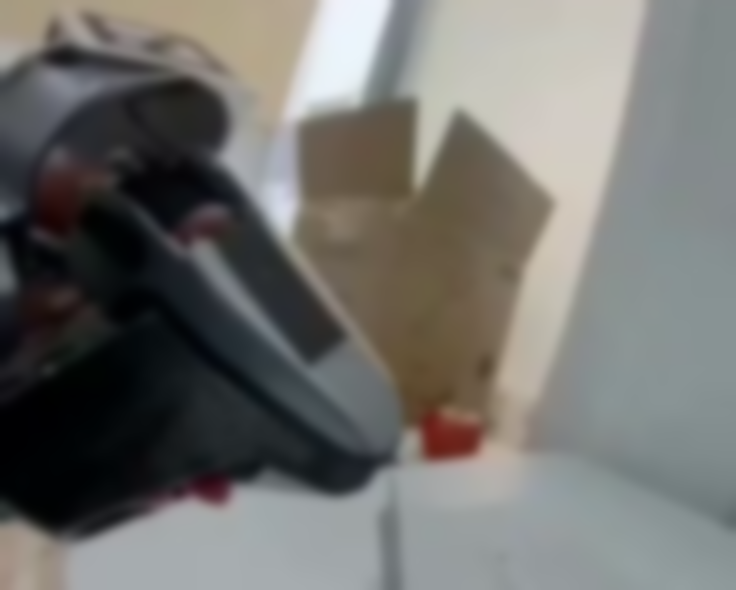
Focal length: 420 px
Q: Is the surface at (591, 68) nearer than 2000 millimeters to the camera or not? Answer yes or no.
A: Yes
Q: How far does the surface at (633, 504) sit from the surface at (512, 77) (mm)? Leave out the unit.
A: 1199
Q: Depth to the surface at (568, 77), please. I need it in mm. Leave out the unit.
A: 1070
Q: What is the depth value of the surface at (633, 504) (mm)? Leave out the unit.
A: 394
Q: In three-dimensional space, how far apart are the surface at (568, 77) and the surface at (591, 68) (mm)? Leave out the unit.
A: 64
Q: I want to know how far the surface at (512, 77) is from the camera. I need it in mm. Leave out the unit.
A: 1201
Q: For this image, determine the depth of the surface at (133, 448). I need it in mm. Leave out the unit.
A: 115
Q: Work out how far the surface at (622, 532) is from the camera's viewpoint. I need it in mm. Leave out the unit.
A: 318
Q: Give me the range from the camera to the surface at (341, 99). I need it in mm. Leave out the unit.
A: 1713
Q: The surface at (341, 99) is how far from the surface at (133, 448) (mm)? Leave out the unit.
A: 1800
